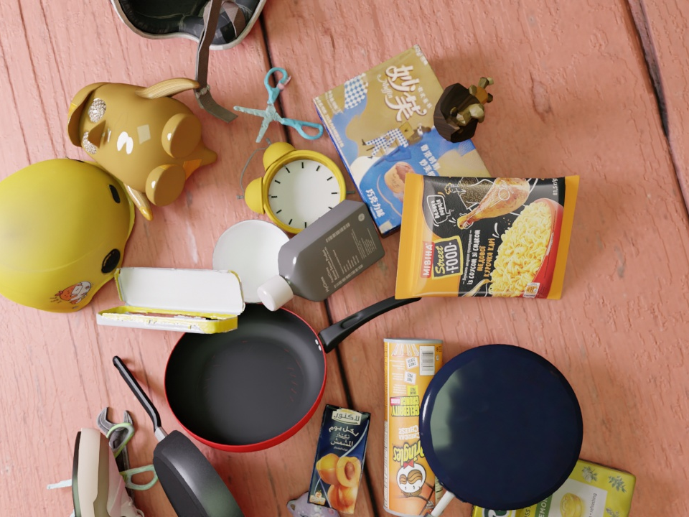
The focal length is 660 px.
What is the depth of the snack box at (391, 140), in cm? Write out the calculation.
Edges: (322, 93), (397, 229)
Actual size parallel to the image plane ~ 20.6 cm
Size in pixels = sqrt((397 - 322)**2 + (229 - 93)**2) = 155 px
Depth = focal length * actual size / size in pixels = 660 * 20.6 / 155 = 87.7 cm
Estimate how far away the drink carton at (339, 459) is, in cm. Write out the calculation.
Edges: (349, 408), (330, 507)
Actual size parallel to the image plane ~ 13.1 cm
Size in pixels = sqrt((349 - 330)**2 + (507 - 408)**2) = 101 px
Depth = focal length * actual size / size in pixels = 660 * 13.1 / 101 = 85.6 cm
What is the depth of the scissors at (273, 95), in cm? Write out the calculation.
Edges: (270, 68), (317, 139)
Actual size parallel to the image plane ~ 11.8 cm
Size in pixels = sqrt((317 - 270)**2 + (139 - 68)**2) = 85 px
Depth = focal length * actual size / size in pixels = 660 * 11.8 / 85 = 91.6 cm
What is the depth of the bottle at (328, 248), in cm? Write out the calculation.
Edges: (260, 301), (373, 220)
Actual size parallel to the image plane ~ 17.8 cm
Size in pixels = sqrt((373 - 260)**2 + (301 - 220)**2) = 139 px
Depth = focal length * actual size / size in pixels = 660 * 17.8 / 139 = 84.5 cm
